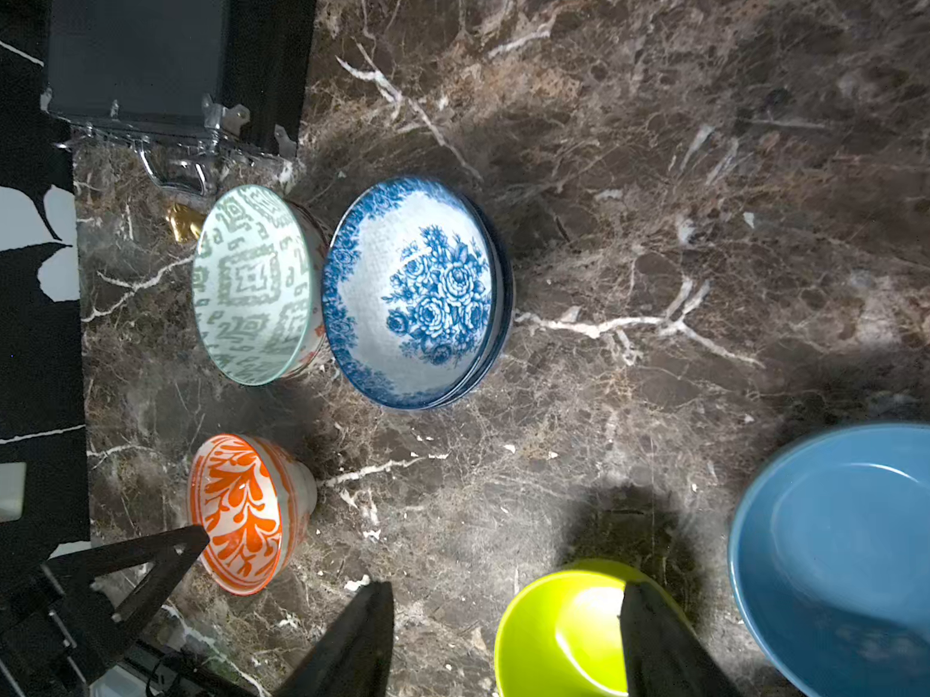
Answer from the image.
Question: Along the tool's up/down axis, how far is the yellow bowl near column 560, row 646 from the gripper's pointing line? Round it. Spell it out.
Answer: Down by sixteen centimetres

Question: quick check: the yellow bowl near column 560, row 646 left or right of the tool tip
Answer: Right

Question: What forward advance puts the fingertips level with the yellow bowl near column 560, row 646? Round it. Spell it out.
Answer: Nine centimetres

